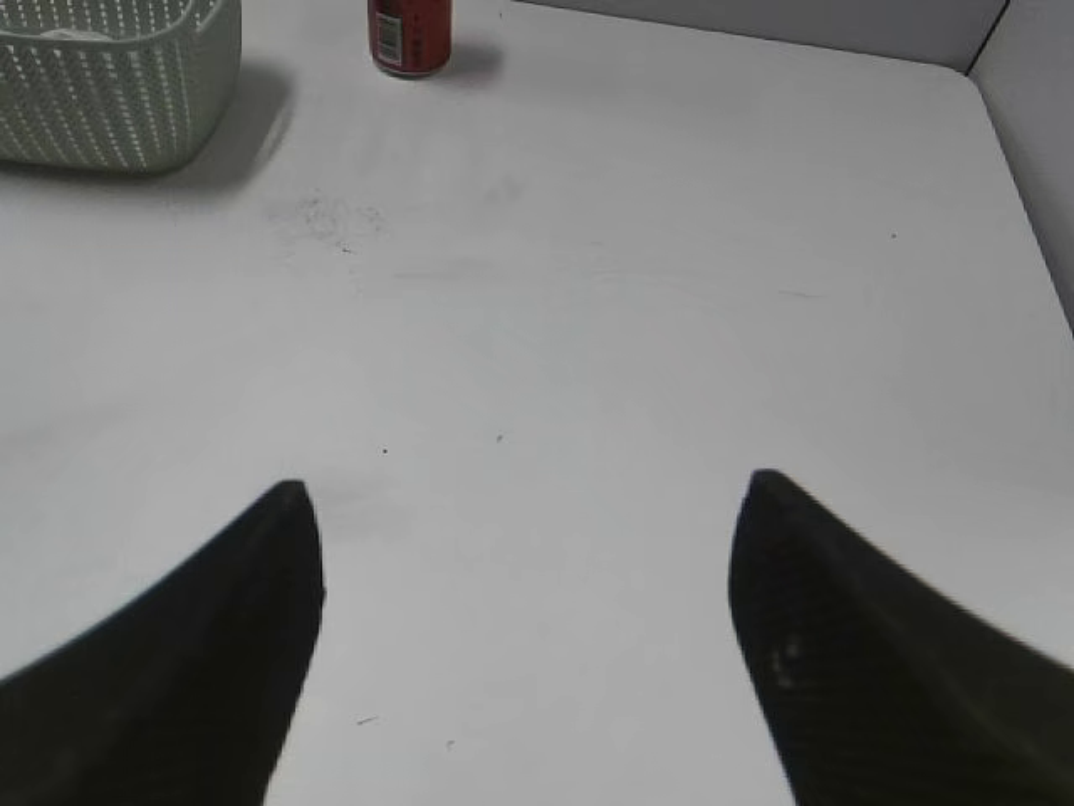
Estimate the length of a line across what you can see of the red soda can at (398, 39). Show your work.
Actual span ≈ 5.2 cm
Edges: (370, 39), (450, 39)
Span in the image = 450 - 370 = 80 px
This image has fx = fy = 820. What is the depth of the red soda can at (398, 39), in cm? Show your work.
Depth = focal length · actual span / span in the image = 820 · 5.2 / 80 = 53.3 cm
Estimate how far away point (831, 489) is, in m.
0.373
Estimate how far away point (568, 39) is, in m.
0.597
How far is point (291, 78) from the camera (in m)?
0.538
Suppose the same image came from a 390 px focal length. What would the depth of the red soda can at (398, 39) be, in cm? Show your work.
Depth = focal length · actual span / span in the image = 390 · 5.2 / 80 = 25.4 cm
